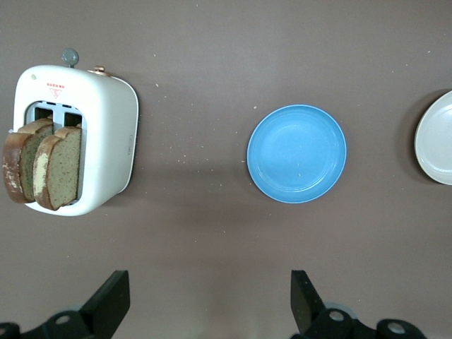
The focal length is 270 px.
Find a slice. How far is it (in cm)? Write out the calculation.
Position in the image: (57, 160)
Opposite edges: (54, 210), (58, 130)
Size in the image = √((58 - 54)² + (210 - 130)²) = 80 px
Actual size ≈ 10.6 cm
Depth = focal length × actual size / size in the image = 270 × 10.6 / 80 = 35.8 cm
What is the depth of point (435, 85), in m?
0.54
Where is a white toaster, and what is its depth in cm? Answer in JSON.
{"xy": [92, 98], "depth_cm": 38.3}
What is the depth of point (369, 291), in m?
0.64
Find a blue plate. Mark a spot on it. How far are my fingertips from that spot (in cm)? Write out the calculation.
Where the fingertips would meet: at (211, 276), depth ≈ 16.4 cm
Blue plate: at (297, 147), depth ≈ 55.8 cm
Ahead = object depth - fingertip depth = 55.8 - 16.4 = 39.4 cm
Right of the fingertips ≈ 15.2 cm
Down from the fingertips ≈ -11.3 cm
Distance = √(ahead² + right² + down²) = √(39.4² + 15.2² + (-11.3)²) = 43.7 cm
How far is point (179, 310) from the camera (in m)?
0.65
